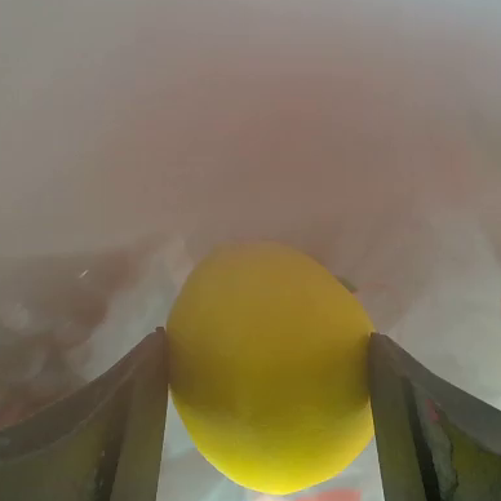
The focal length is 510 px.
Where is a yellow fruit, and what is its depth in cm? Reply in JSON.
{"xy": [269, 391], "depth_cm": 13.3}
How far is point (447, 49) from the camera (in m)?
0.167
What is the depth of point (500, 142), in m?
0.188
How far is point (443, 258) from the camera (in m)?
0.211
